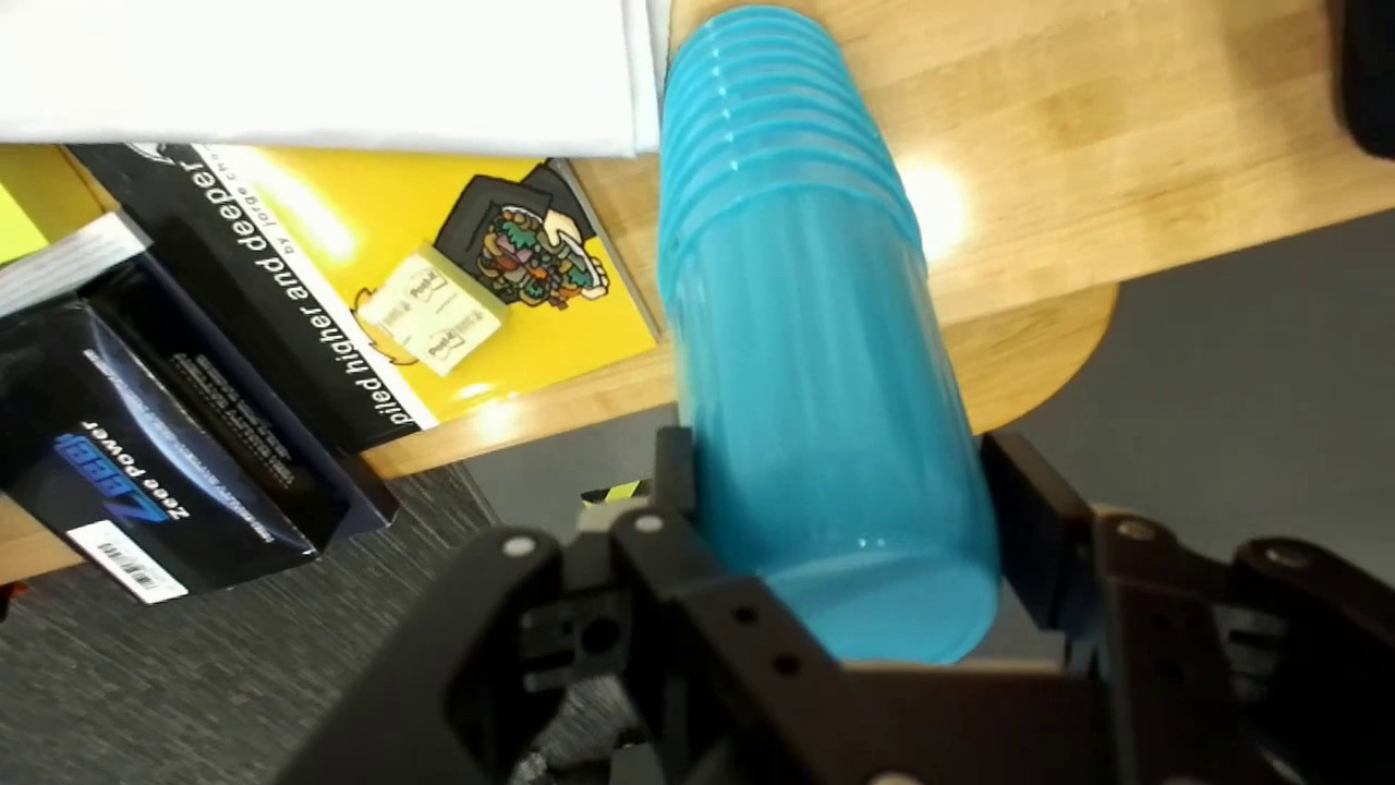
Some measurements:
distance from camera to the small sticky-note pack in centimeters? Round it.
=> 38 cm
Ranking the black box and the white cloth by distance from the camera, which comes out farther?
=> the black box
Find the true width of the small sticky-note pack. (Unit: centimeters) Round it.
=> 5 cm
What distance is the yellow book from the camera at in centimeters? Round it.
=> 40 cm
